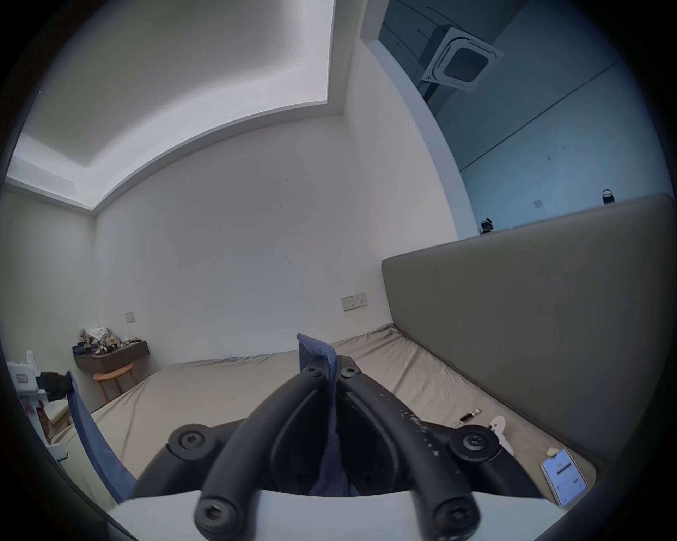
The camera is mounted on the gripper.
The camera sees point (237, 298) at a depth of 1.35 m.
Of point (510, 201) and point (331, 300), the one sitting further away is point (510, 201).
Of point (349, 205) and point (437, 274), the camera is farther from point (349, 205).
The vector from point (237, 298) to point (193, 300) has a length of 0.42 m.
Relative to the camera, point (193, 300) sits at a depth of 1.32 m.
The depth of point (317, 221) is 1.42 m.
